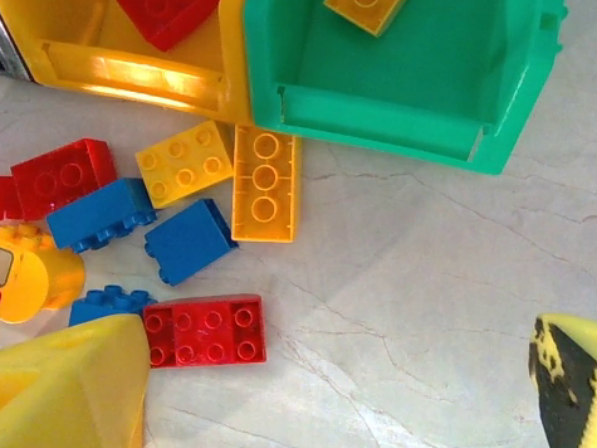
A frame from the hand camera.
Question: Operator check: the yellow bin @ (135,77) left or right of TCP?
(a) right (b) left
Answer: b

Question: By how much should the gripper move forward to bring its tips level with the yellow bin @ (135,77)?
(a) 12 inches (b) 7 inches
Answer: b

